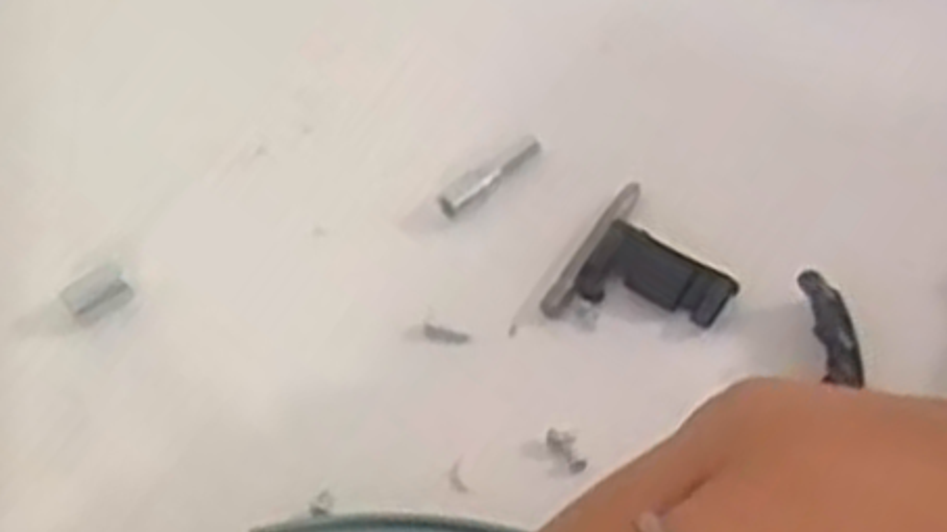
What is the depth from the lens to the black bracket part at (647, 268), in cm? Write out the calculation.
Edges: (593, 250), (719, 318)
Actual size parallel to the image plane ≈ 4.0 cm
Size in the image = sqrt((719 - 593)^2 + (318 - 250)^2) = 143 px
Focal length ≈ 1500 px
Distance = focal length * actual size / size in the image = 1500 * 4.0 / 143 = 42.0 cm
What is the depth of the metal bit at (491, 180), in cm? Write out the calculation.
Edges: (439, 212), (538, 140)
Actual size parallel to the image plane ≈ 3.6 cm
Size in the image = sqrt((538 - 439)^2 + (212 - 140)^2) = 122 px
Distance = focal length * actual size / size in the image = 1500 * 3.6 / 122 = 44.3 cm
